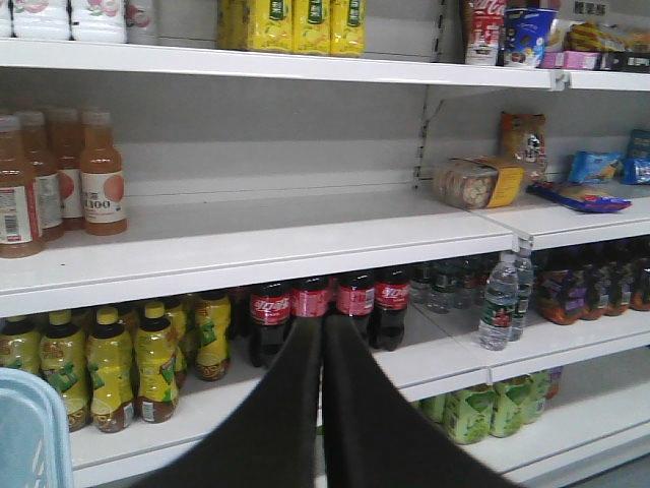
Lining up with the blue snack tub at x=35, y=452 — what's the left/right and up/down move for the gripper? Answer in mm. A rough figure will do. 191 mm to the left; 191 mm down
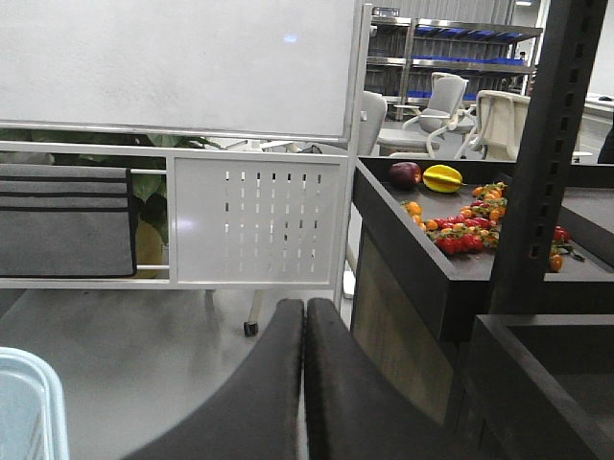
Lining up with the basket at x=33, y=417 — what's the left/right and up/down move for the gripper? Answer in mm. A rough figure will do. 167 mm to the left; 152 mm down
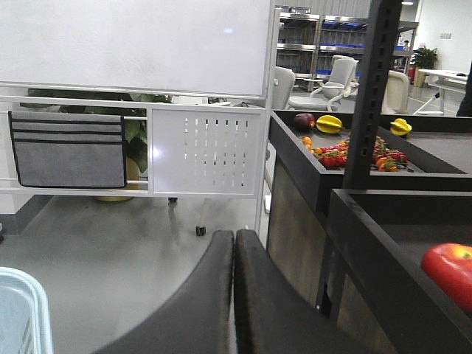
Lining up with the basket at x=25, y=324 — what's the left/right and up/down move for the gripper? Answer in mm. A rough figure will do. 188 mm to the left; 183 mm down
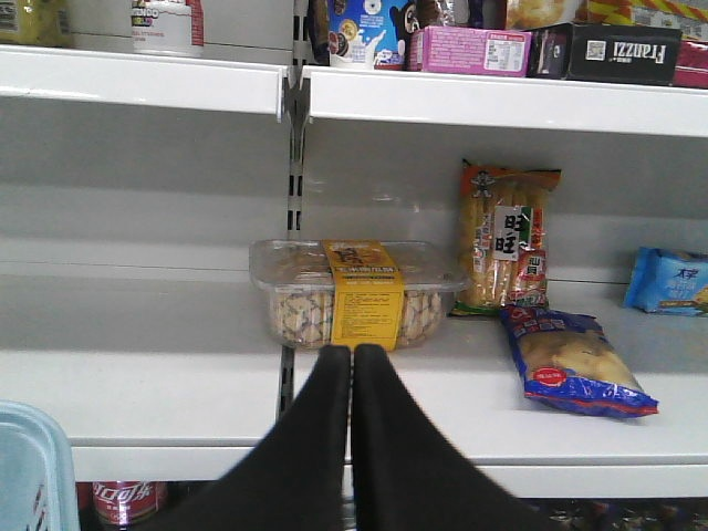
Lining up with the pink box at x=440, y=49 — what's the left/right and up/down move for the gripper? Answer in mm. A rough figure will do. 74 mm to the right; 63 mm up
